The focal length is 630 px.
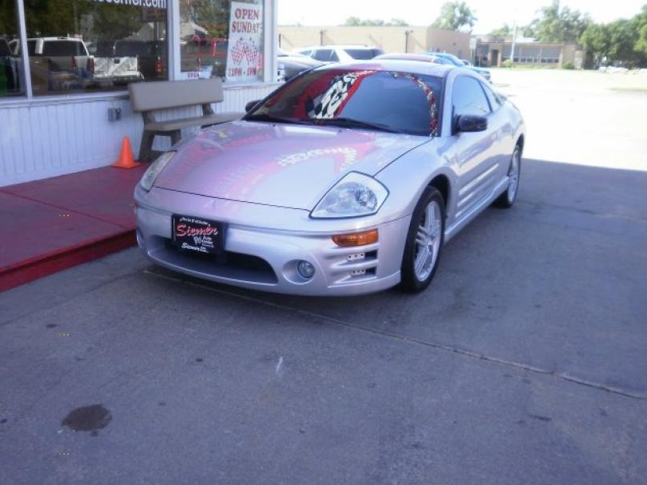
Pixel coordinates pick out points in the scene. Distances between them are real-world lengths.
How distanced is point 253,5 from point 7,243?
6521 millimetres

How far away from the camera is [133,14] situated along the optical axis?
25.5 feet

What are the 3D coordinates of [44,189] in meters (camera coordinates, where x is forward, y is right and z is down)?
(6.30, -2.83, -0.54)

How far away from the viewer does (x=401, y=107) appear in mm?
4855

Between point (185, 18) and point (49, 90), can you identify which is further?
point (185, 18)

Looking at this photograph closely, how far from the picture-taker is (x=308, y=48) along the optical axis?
25.9 m

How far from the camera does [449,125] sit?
480cm

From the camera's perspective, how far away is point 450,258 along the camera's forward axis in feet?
17.7

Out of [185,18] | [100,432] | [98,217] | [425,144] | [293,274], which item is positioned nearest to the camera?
[100,432]

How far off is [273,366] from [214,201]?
3.60 ft

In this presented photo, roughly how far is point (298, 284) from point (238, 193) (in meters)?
0.67

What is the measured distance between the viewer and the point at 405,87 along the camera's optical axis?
16.4 ft

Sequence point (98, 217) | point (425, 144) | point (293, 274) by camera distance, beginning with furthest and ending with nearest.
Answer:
point (98, 217) > point (425, 144) > point (293, 274)

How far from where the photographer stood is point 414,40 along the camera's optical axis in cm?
6855

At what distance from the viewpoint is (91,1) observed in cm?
718

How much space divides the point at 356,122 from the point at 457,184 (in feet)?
2.93

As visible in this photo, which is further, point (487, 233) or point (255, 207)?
point (487, 233)

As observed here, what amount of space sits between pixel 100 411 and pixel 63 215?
3.03 m

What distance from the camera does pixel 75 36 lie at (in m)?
7.04

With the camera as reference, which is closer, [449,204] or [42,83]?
[449,204]

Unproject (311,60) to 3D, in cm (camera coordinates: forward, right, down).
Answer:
(2132, -41, -619)

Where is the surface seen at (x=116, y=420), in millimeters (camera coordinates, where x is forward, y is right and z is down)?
(2865, -949, 816)

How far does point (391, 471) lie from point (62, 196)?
4.67 metres
